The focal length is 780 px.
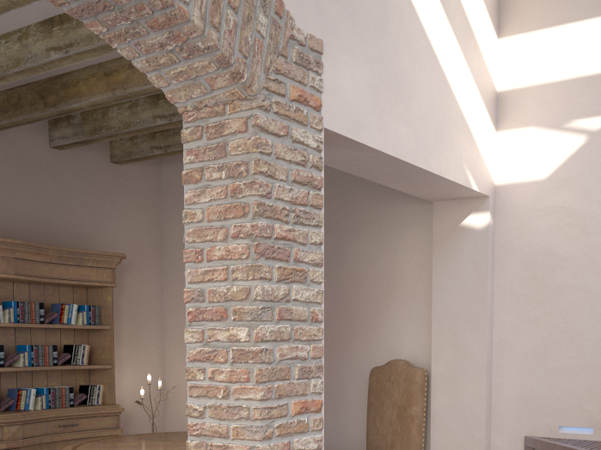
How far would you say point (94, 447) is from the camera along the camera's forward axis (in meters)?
4.33

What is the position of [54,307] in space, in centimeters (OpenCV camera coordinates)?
(-171, 58, 557)

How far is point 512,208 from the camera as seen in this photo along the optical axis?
16.0 feet

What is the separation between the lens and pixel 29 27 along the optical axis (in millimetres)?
4295

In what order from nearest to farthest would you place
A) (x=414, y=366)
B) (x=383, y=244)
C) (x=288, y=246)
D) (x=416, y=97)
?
(x=288, y=246) < (x=416, y=97) < (x=414, y=366) < (x=383, y=244)

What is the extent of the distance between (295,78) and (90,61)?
6.21 feet

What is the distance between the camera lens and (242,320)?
3.04 m

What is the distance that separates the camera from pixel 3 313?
521 cm

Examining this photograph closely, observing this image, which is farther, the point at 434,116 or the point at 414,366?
the point at 414,366

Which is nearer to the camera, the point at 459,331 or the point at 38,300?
the point at 459,331

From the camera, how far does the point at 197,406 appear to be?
312cm

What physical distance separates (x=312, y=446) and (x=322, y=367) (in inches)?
13.6

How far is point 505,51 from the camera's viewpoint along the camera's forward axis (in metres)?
5.07

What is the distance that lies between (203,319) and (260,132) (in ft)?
2.46

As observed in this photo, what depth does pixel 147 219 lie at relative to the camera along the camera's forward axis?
21.5ft

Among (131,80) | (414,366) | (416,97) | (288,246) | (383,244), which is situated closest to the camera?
(288,246)

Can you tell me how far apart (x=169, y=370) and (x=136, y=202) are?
4.47 ft

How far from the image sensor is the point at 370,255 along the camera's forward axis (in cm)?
545

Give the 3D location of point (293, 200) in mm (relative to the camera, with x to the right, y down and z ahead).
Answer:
(-26, -90, 3222)

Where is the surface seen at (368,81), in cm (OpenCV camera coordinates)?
(31, -63, 379)

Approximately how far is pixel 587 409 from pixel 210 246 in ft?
8.50

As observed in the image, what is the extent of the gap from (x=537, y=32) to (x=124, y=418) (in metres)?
4.02

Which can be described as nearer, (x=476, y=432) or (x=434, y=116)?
(x=434, y=116)
